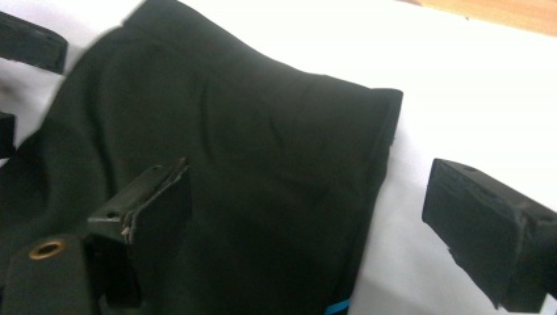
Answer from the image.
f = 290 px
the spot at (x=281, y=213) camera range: 10.4 cm
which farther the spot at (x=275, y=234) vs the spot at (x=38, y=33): The spot at (x=38, y=33)
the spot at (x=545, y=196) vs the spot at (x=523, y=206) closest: The spot at (x=523, y=206)
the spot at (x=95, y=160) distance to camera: 13.3 cm
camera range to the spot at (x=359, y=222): 11.3 cm
